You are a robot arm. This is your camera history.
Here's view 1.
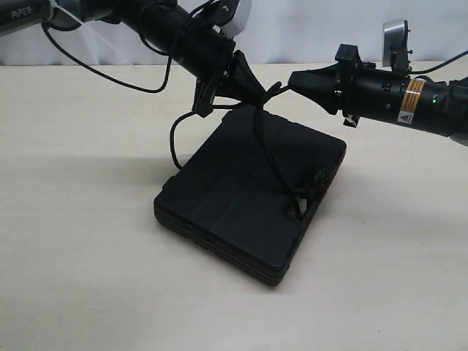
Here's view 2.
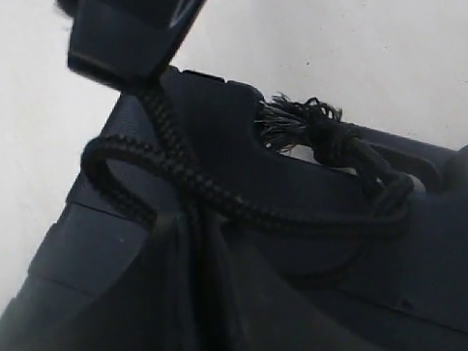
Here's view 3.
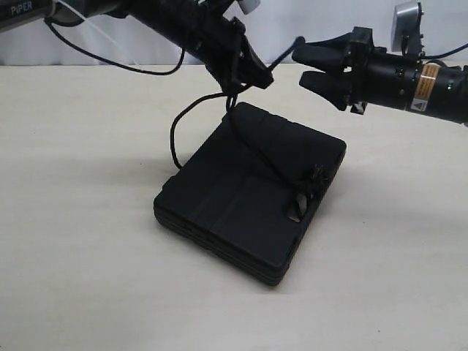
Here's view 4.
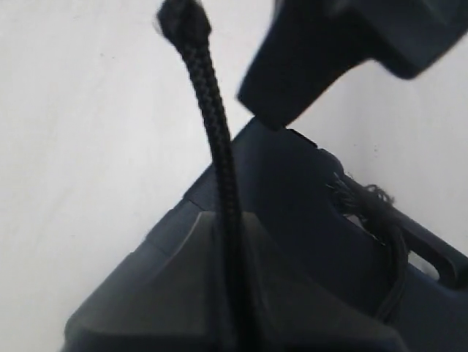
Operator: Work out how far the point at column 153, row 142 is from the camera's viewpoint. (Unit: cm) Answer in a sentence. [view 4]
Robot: From the lens, the point at column 153, row 142 is about 35.6 centimetres away.
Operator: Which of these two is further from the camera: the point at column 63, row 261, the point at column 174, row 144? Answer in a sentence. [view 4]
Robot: In terms of distance to the camera, between the point at column 63, row 261 and the point at column 174, row 144 the larger belongs to the point at column 174, row 144.
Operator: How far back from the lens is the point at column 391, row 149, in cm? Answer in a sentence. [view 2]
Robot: The depth of the point at column 391, row 149 is 27.1 centimetres.
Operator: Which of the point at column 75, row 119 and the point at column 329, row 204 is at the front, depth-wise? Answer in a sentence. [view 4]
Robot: Of the point at column 329, row 204 and the point at column 75, row 119, the one nearer the lens is the point at column 329, row 204.
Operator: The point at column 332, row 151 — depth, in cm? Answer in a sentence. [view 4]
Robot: In camera coordinates, the point at column 332, row 151 has a depth of 35.5 centimetres.
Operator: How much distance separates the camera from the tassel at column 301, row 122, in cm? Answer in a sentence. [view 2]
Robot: The estimated depth of the tassel at column 301, row 122 from the camera is 27.1 centimetres.
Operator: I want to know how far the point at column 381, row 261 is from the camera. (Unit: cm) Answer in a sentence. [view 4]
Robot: The range from the camera to the point at column 381, row 261 is 24.3 centimetres.
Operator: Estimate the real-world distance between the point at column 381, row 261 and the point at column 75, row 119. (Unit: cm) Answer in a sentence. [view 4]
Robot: In the real scene, the point at column 381, row 261 and the point at column 75, row 119 are separated by 30.8 centimetres, point to point.
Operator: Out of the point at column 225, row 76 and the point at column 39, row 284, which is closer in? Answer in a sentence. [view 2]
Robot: Of the point at column 225, row 76 and the point at column 39, row 284, the one in front from the camera's view is the point at column 39, row 284.
